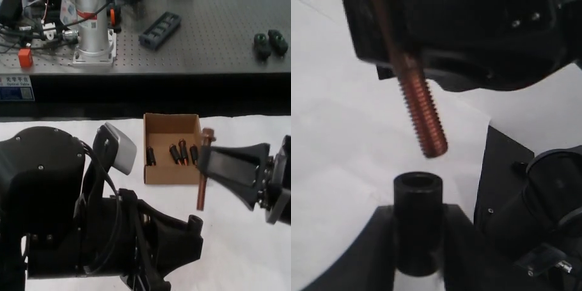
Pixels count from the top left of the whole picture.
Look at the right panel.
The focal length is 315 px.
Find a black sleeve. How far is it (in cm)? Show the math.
Position in the image: (418, 215)
Opposite edges: (418, 172), (418, 276)
Span in pixels = 276 - 172 = 104 px
Physical span ≈ 3.5 cm
Distance = focal length × physical span / span in pixels = 315 × 3.5 / 104 = 10.6 cm
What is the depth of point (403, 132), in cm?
53.7
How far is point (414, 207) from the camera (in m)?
0.103
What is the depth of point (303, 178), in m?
0.380
